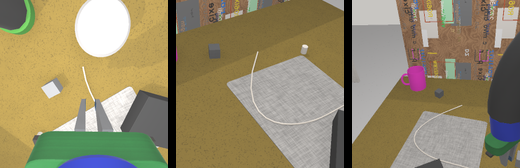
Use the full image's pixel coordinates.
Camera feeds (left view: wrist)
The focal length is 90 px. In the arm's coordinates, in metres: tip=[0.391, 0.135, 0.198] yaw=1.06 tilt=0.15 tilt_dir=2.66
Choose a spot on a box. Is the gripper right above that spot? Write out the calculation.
Box: at (161, 119)
Going straight down, the gripper lands at: (88, 83)
Gap right in the image ≈ 0.189 m
Gap up in the image ≈ -0.082 m
Image right, in the arm's axes = (cos(yaw), sin(yaw)) = (cos(1.06), sin(1.06)) = (0.489, 0.872)
Image up, in the arm's axes = (-sin(yaw), cos(yaw)) = (-0.872, 0.489)
Move = gap right * image right + gap up * image up = 0.189 * (0.489, 0.872) + (-0.082) * (-0.872, 0.489) = (0.164, 0.125) m
New position = tip + move = (0.391, 0.135) + (0.164, 0.125) = (0.555, 0.260) m
Length of the move = sqrt(0.164^2 + 0.125^2) = 0.206 m
Lined up (within 0.02 m)? 0.206 >= 0.02, so no
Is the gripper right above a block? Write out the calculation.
Block: at (52, 88)
Going straight down, the gripper lands at: (88, 83)
Gap right in the image ≈ -0.089 m
Gap up in the image ≈ -0.001 m
Image right, in the arm's axes = (cos(yaw), sin(yaw)) = (cos(1.06), sin(1.06)) = (0.489, 0.872)
Image up, in the arm's axes = (-sin(yaw), cos(yaw)) = (-0.872, 0.489)
Move = gap right * image right + gap up * image up = -0.089 * (0.489, 0.872) + (-0.001) * (-0.872, 0.489) = (-0.043, -0.078) m
New position = tip + move = (0.391, 0.135) + (-0.043, -0.078) = (0.348, 0.057) m
Length of the move = sqrt((-0.043)^2 + (-0.078)^2) = 0.089 m
Lined up (within 0.02 m)? 0.089 >= 0.02, so no
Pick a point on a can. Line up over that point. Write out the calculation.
Can: at (102, 26)
Going straight down, the gripper lands at: (88, 83)
Gap right in the image ≈ 0.013 m
Gap up in the image ≈ 0.114 m
Image right, in the arm's axes = (cos(yaw), sin(yaw)) = (cos(1.06), sin(1.06)) = (0.489, 0.872)
Image up, in the arm's axes = (-sin(yaw), cos(yaw)) = (-0.872, 0.489)
Move = gap right * image right + gap up * image up = 0.013 * (0.489, 0.872) + 0.114 * (-0.872, 0.489) = (-0.093, 0.067) m
New position = tip + move = (0.391, 0.135) + (-0.093, 0.067) = (0.298, 0.202) m
Length of the move = sqrt((-0.093)^2 + 0.067^2) = 0.115 m
Already lined up (within 0.02 m)? 0.115 >= 0.02, so no
